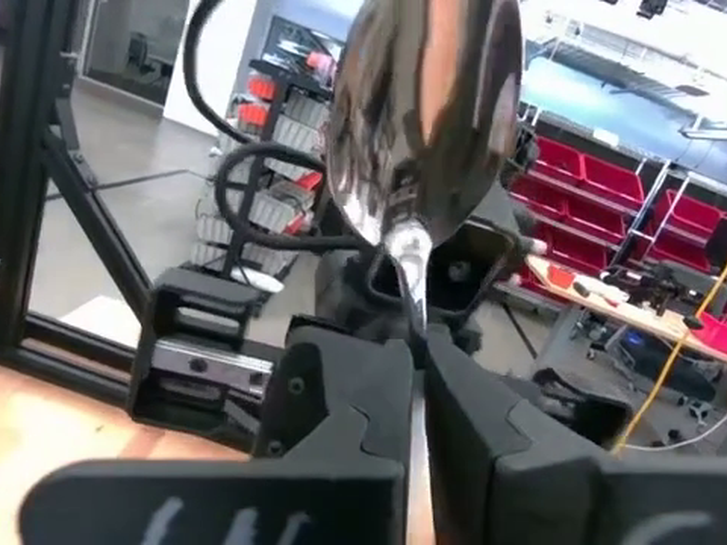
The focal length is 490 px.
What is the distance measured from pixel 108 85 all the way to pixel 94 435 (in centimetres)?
584.2

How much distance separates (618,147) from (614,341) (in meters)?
1.843

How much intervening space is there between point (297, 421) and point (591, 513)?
14.2 cm

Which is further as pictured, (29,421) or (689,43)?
(689,43)

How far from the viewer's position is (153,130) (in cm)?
514.6

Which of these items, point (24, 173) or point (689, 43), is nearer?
point (24, 173)

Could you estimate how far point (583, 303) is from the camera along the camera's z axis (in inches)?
87.98

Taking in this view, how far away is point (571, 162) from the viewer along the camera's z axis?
4.075 meters

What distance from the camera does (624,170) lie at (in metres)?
4.131

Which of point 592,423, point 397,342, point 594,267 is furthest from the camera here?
point 594,267

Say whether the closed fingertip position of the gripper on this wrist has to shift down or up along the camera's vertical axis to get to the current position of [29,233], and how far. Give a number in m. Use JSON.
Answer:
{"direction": "up", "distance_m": 0.055}

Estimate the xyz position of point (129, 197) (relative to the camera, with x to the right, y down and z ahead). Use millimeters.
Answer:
(-1673, -535, 3505)

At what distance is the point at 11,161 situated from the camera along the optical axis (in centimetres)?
40.9

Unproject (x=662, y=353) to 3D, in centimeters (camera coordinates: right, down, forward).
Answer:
(194.5, 52.7, 318.2)

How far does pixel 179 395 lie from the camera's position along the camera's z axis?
0.605 feet

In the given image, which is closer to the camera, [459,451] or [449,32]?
[459,451]

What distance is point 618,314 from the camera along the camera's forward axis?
86.31 inches

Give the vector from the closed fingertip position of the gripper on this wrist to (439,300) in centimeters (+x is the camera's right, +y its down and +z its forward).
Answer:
(2.2, -0.8, 9.9)

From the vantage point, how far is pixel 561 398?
0.691ft

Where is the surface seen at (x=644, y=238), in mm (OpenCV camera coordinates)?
(2292, -277, 4009)

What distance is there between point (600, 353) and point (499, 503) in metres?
3.995

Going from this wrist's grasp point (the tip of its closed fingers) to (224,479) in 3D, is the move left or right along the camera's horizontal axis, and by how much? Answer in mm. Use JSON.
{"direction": "left", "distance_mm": 20}

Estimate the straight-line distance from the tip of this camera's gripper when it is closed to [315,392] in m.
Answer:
0.066

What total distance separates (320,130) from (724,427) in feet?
9.349

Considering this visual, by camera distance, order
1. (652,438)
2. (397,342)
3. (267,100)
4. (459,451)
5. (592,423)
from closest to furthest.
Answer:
(459,451)
(397,342)
(592,423)
(267,100)
(652,438)

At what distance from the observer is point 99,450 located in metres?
0.413

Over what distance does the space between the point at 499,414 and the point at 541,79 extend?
16.713 feet
